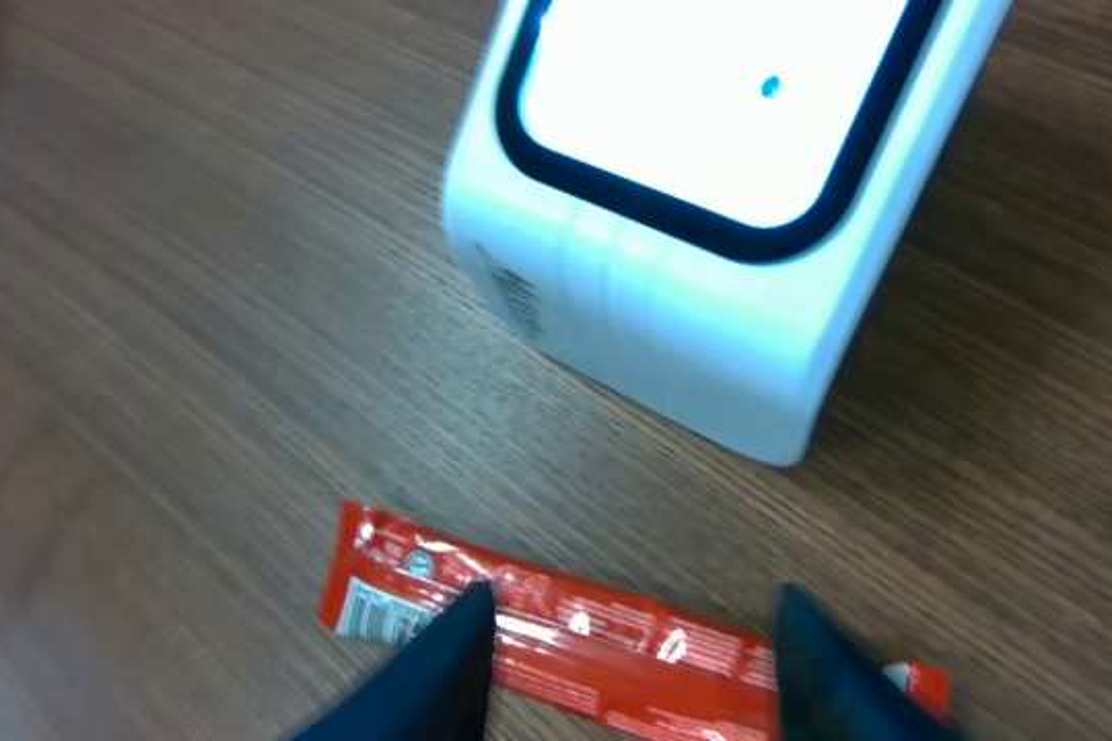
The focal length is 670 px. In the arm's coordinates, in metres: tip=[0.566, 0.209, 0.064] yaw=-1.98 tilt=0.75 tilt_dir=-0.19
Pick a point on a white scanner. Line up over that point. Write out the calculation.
White scanner: at (703, 136)
Where the gripper would land: (691, 598)
Error right in the picture ~ 0.012 m
Error up in the picture ~ 0.078 m
Picture right, in the arm's axes = (cos(yaw), sin(yaw)) = (cos(-1.98), sin(-1.98)) = (-0.398, -0.917)
Picture up, in the arm's axes = (-sin(yaw), cos(yaw)) = (0.917, -0.398)
Move = error right * picture right + error up * picture up = 0.012 * (-0.398, -0.917) + 0.078 * (0.917, -0.398) = (0.067, -0.042) m
New position = tip + move = (0.566, 0.209) + (0.067, -0.042) = (0.633, 0.167) m
Length of the move = sqrt(0.067**2 + (-0.042)**2) = 0.079 m
Lined up before moving (within 0.02 m)? 0.079 >= 0.02, so no
